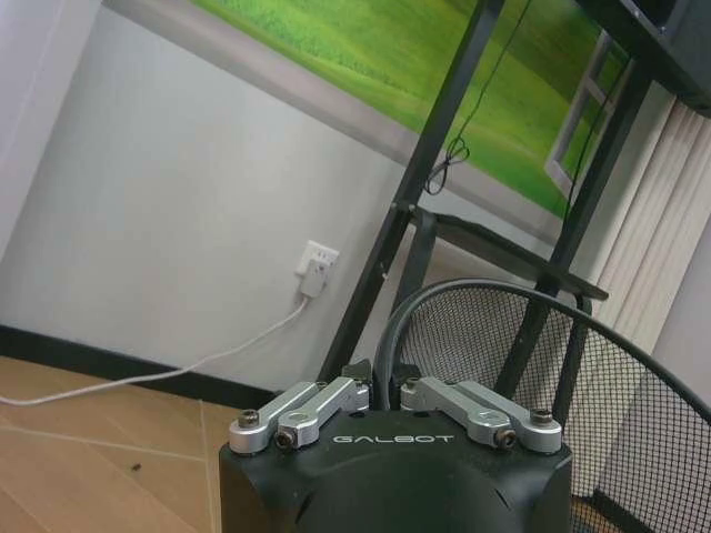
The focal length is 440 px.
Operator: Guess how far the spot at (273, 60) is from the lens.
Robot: 91.7 centimetres
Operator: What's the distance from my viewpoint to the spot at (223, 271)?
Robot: 96.7 centimetres
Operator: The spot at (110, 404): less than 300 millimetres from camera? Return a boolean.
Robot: False
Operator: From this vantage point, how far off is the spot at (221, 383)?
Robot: 100.5 centimetres
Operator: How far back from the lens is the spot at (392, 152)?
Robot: 105.7 centimetres
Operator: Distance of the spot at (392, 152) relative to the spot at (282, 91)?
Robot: 29.1 centimetres
